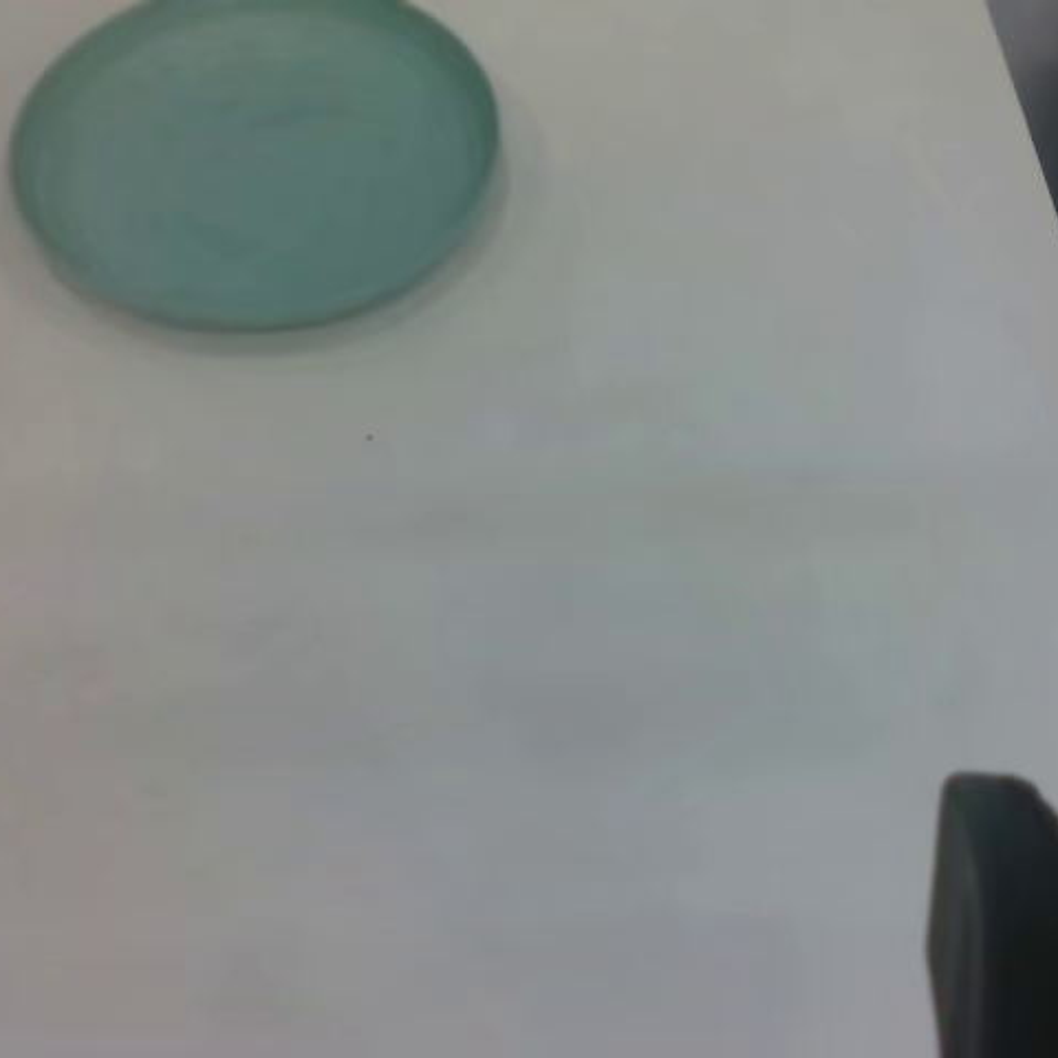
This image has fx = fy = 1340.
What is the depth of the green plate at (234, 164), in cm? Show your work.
Actual size ≈ 20.2 cm
Edges: (12, 165), (492, 165)
Size in pixels = 492 − 12 = 480 px
Distance from the camera = focal length × actual size / size in pixels = 1340 × 20.2 / 480 = 56.4 cm
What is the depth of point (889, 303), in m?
0.563
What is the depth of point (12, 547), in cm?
48.7
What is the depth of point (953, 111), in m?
0.623
